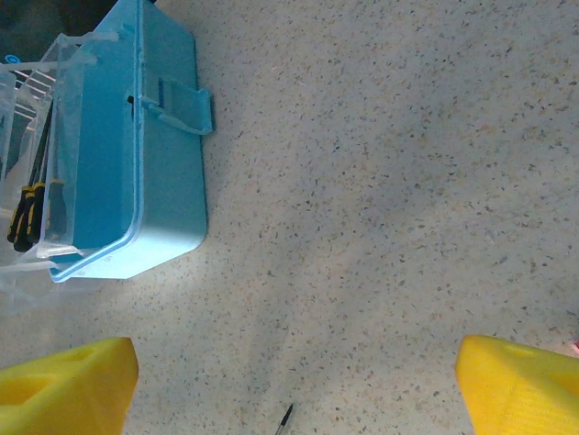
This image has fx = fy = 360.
From where the picture was taken, pixel [272, 21] is about 32.2 cm away.
The real-world distance between pixel [104, 70] and pixel [232, 70] is approximately 18.2 cm.
Looking through the camera, pixel [305, 169] is about 26.5 cm away.
Pixel [372, 326] sits 21.0 cm from the camera.
The camera sees pixel [299, 151] at a depth of 27.1 cm.
